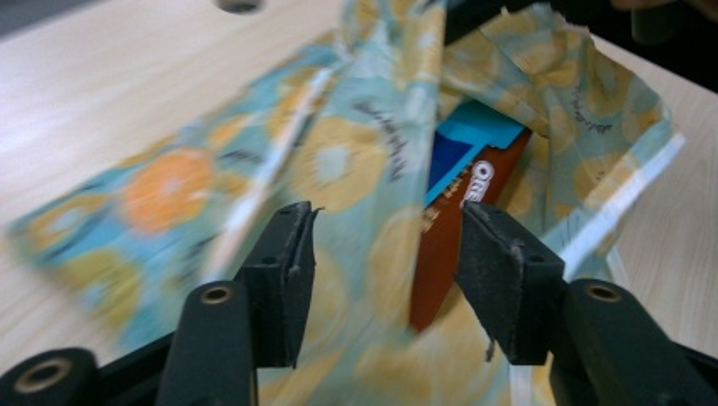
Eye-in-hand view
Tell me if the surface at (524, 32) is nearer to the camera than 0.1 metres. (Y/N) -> N
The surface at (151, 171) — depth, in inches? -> 8.1
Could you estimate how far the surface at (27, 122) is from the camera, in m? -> 0.276
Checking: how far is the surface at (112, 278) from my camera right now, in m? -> 0.176
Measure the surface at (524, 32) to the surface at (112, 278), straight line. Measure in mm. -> 274
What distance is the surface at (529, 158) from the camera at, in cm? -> 26.3
